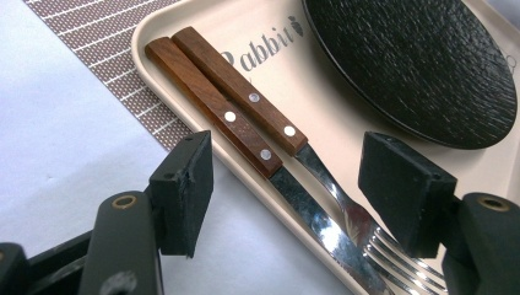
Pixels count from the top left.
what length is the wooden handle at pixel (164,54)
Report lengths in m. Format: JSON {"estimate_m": 0.099}
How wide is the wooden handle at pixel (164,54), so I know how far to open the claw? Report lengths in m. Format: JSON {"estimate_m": 0.014}
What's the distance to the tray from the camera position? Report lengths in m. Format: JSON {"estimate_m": 0.186}
